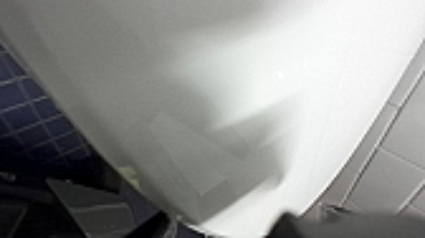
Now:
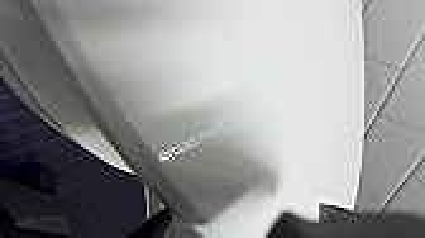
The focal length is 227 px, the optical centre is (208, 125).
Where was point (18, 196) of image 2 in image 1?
[85, 200]
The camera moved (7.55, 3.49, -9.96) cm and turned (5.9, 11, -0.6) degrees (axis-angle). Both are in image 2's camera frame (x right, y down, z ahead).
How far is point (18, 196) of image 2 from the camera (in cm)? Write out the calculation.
Same point in image 1: (85, 200)
Lens distortion: small
Without the rotation = (85, 200) rotated by (-5.9, -11, 0.6) degrees = (12, 238)
Shift in y = 238 − 196 = 42 px
Pixels from centre = 238 − 125 = 113 px
Depth = (focal length × move down − pixels from centre × move ahead) ÷ shift = (227 × 3.49 − 113 × (-9.96)) ÷ 42 = (792.23 − (-1125.48)) ÷ 42 = 1917.71 ÷ 42 = 45.7 cm
